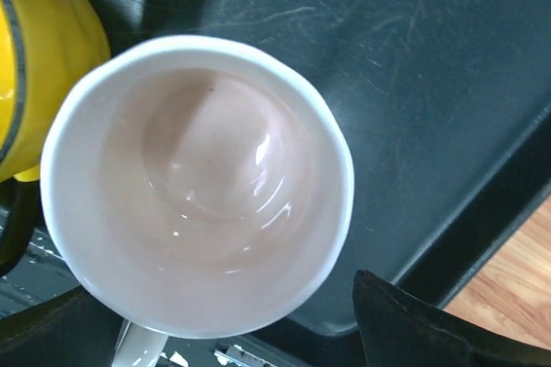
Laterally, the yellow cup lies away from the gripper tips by 2.1 inches left.
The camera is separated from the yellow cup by 3.6 inches.
